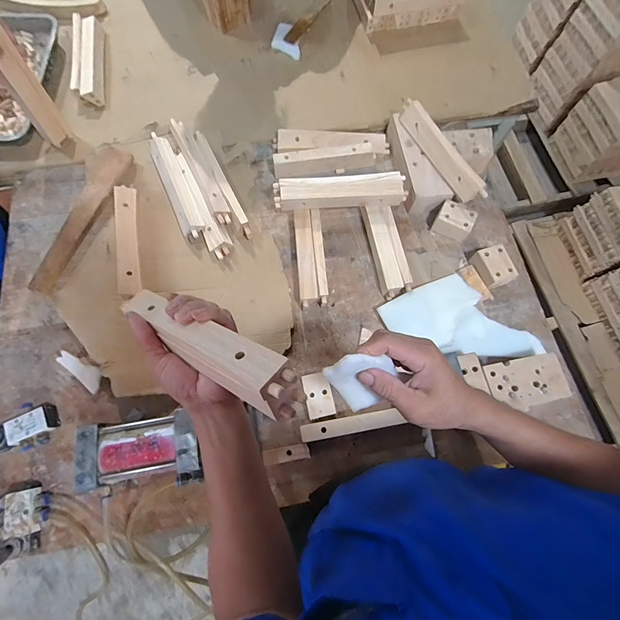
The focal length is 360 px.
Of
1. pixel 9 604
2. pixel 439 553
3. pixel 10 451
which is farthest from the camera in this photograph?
pixel 9 604

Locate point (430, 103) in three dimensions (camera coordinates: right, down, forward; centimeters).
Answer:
(31.5, -54.1, 93.7)

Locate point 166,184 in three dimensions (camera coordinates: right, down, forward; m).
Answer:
(-0.311, -0.274, 0.776)

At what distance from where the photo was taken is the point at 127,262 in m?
0.711

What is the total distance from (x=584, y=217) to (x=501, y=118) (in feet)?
2.554

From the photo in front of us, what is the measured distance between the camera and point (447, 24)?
102.0cm

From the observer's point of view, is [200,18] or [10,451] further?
[200,18]

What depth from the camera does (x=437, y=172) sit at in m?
0.767

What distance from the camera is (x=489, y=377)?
624 mm

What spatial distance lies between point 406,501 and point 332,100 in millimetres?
909

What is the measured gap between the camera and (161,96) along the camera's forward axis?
890mm

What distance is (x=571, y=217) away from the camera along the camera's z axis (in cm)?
150.1

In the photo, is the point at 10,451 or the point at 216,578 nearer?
the point at 216,578

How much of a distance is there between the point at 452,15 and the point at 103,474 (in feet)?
4.538

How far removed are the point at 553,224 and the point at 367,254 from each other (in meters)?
1.294

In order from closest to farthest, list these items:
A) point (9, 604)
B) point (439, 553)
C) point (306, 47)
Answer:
point (439, 553) → point (306, 47) → point (9, 604)

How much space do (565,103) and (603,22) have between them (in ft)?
0.985

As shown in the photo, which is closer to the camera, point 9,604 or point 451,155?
point 451,155

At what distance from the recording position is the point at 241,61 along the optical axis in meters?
0.947

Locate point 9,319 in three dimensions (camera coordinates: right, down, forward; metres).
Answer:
(-0.585, 0.019, 0.696)

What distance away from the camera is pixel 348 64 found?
0.951 m

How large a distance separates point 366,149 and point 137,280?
1.847 feet

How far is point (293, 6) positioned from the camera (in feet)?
3.318
